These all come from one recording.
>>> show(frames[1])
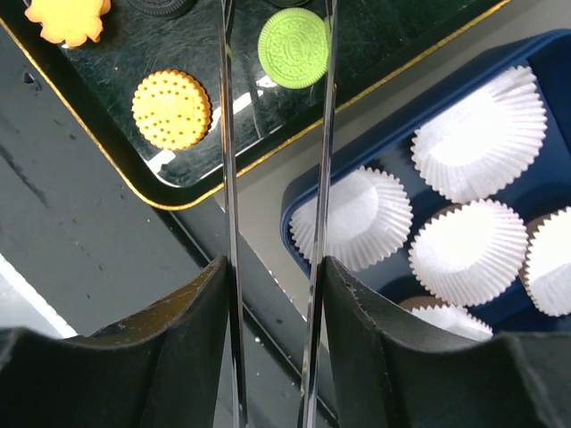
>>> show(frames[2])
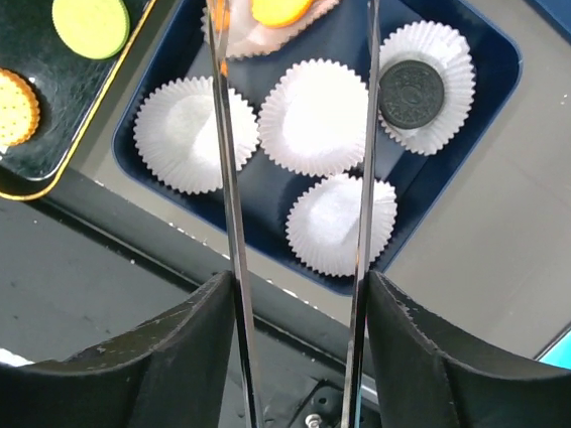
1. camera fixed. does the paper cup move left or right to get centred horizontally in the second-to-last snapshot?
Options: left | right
left
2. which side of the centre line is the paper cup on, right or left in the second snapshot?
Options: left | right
left
